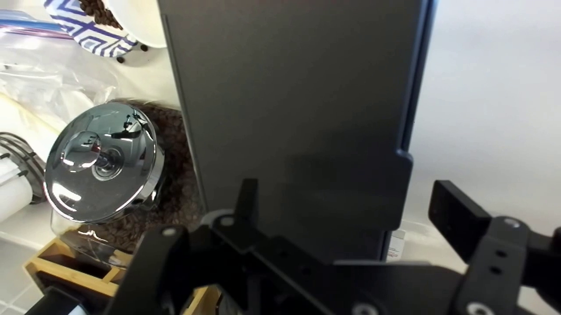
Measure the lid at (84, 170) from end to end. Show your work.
Real span ~ 12.6 cm
Edges: (45, 190), (155, 136)
Span in pixels = sqrt((155 - 45)**2 + (190 - 136)**2) = 123 px
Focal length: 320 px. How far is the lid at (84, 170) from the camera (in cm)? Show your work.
Distance from the camera = focal length * real span / span in pixels = 320 * 12.6 / 123 = 32.8 cm
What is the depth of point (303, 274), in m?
0.08
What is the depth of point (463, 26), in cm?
29.8
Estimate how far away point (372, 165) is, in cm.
15.6
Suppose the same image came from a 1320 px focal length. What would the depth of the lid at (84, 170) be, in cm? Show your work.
Distance from the camera = focal length * real span / span in pixels = 1320 * 12.6 / 123 = 135.2 cm
